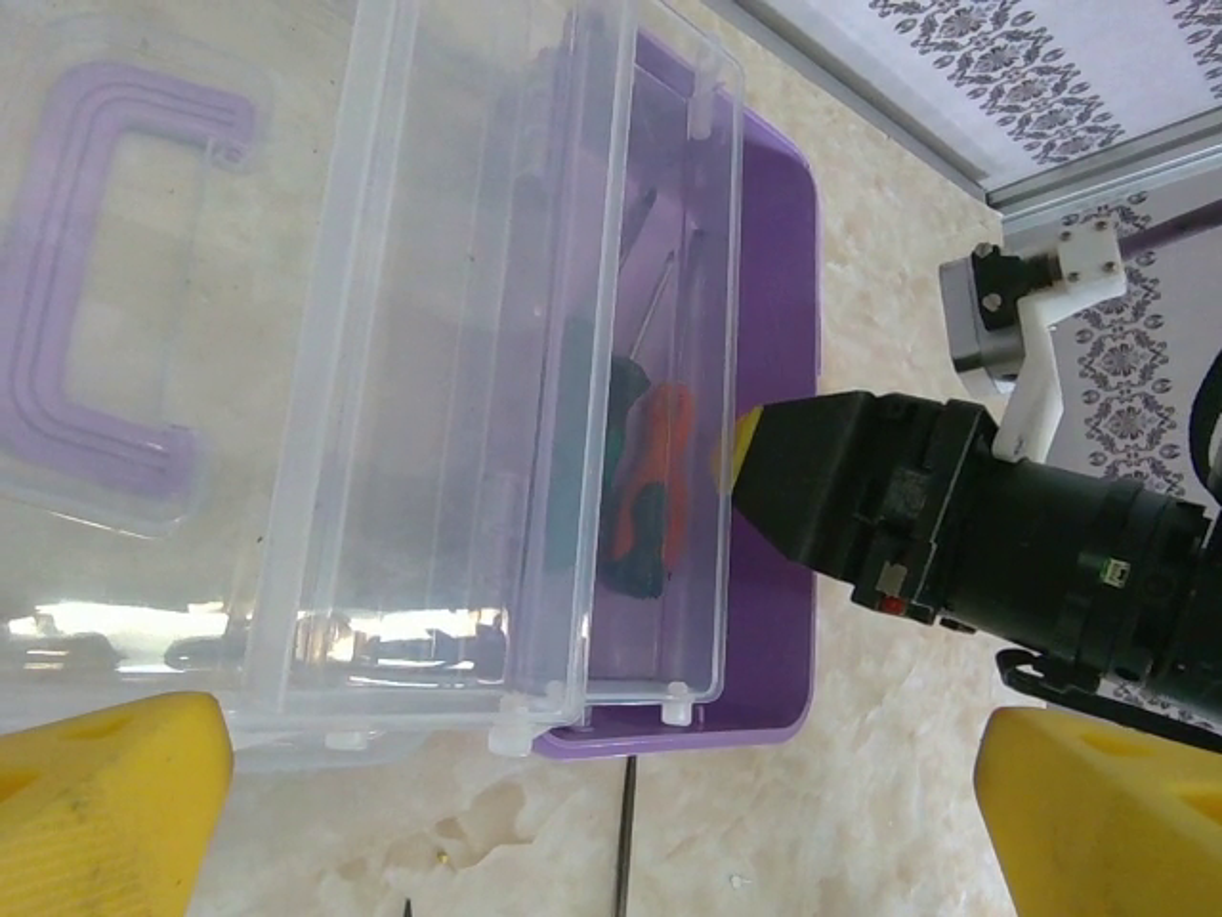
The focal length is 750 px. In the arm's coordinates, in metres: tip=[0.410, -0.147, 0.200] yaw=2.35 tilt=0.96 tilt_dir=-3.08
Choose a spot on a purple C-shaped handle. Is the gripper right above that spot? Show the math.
Purple C-shaped handle: pixel (100, 100)
Where the gripper would land: (189, 667)
Gap right in the image ≈ -0.046 m
Gap up in the image ≈ 0.169 m
Image right, in the arm's axes = (cos(yaw), sin(yaw)) = (cos(2.35), sin(2.35)) = (-0.703, 0.711)
Image up, in the arm's axes = (-sin(yaw), cos(yaw)) = (-0.711, -0.703)
Move = gap right * image right + gap up * image up = -0.046 * (-0.703, 0.711) + 0.169 * (-0.711, -0.703) = (-0.088, -0.152) m
Goal = tip + move = (0.410, -0.147) + (-0.088, -0.152) = (0.322, -0.299) m
Distance to move = sqrt((-0.088)^2 + (-0.152)^2) = 0.176 m
Lined up (within 0.02 m)? 0.176 >= 0.02, so no
